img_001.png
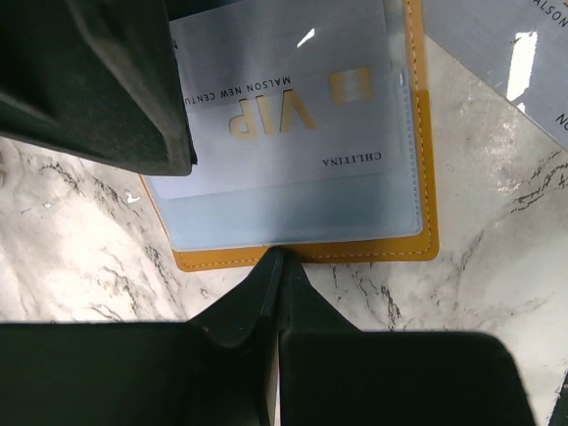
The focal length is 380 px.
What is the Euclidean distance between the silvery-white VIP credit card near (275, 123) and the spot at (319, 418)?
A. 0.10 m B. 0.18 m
A.
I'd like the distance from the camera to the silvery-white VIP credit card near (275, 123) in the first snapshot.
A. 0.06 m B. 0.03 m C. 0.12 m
C.
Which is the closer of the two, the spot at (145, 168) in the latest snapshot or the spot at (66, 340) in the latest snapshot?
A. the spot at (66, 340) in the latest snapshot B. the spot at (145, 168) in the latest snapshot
A.
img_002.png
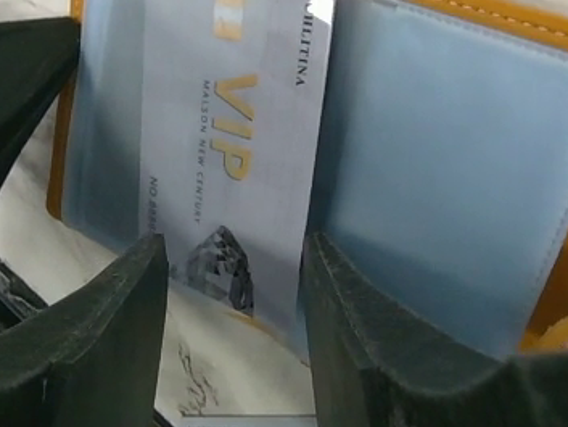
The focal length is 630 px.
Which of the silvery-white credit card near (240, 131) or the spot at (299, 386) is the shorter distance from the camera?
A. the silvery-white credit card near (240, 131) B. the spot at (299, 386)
A.
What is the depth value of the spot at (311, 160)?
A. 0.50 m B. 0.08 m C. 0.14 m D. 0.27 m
C.
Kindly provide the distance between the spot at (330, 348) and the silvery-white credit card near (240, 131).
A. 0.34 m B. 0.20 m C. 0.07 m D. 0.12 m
C.
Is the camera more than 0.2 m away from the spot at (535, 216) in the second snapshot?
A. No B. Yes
A.
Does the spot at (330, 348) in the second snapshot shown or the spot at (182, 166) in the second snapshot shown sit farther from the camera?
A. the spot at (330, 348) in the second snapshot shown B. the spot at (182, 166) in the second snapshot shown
B.
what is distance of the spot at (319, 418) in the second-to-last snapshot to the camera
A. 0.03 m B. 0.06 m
A.
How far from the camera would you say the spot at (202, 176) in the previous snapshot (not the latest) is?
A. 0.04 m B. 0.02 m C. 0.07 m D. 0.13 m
D.
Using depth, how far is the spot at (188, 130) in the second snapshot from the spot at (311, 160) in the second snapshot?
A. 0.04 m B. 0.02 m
A.
